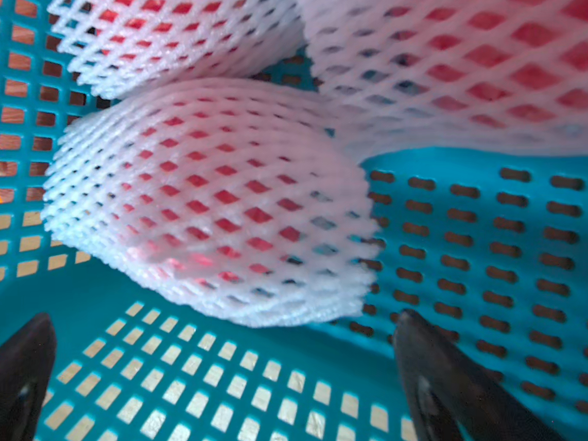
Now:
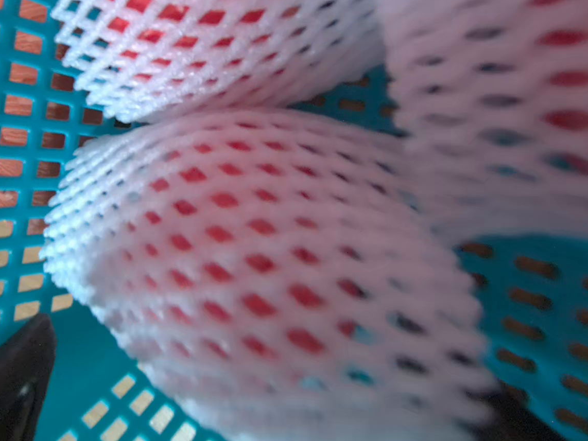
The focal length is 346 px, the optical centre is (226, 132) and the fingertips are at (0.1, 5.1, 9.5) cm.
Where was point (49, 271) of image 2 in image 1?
[50, 228]
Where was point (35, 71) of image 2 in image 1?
[29, 59]
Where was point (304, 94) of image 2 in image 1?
[253, 67]
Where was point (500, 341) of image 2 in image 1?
[401, 240]
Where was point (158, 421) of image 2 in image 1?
[149, 346]
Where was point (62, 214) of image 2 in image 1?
[60, 178]
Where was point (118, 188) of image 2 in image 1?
[113, 143]
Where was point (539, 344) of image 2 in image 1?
[426, 237]
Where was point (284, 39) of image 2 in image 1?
[236, 23]
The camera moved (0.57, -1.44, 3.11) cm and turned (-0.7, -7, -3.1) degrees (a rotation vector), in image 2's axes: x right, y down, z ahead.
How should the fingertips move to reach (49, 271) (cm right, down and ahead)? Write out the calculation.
In image 1: (50, 228)
Lens distortion: small
Without the rotation = (50, 228) rotated by (0.7, 7, 3.1) degrees = (96, 211)
Disparity in y = 211 - 271 = -60 px
Pixels from centre = 211 - 132 = 79 px
Depth = (focal length * move down - pixels from centre * move ahead) / disparity = (346 * (-1.44) - 79 * 3.11) / (-60) = (-498.24 - 245.69) / (-60) = -743.93 / (-60) = 12.4 cm
Right of the camera ~ -6.3 cm
Down from the camera ~ 4.6 cm
Offset = (right, down, depth) - fingertips = (-6.3, 4.6, 12.4) - (0.1, 5.1, 9.5) = (-6.4, -0.5, 2.9) cm
If I closed now, would that point be between the fingertips? no
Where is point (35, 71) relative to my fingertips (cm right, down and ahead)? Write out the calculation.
In image 1: (29, 59)
Lens distortion: small
Without the rotation = (29, 59) rotated by (0.7, 7, 3.1) degrees = (85, 50)
Disparity in x = 85 - 35 = 50 px
Pixels from centre = 85 - 226 = -141 px
Depth = (focal length * move right - pixels from centre * move ahead) / disparity = (346 * 0.57 - (-141) * 3.11) / 50 = (197.22 - (-438.51)) / 50 = 635.73 / 50 = 12.7 cm
Right of the camera = (x - centre x) * depth / focal length = (35 - 226) * 12.7 / 346 = -7.0 cm
Down from the camera = (y - centre y) * depth / focal length = (71 - 132) * 12.7 / 346 = -2.2 cm
Offset = (right, down, depth) - fingertips = (-7.0, -2.2, 12.7) - (0.1, 5.1, 9.5) = (-7.1, -7.3, 3.2) cm
If I closed now, would that point be between the fingertips? no
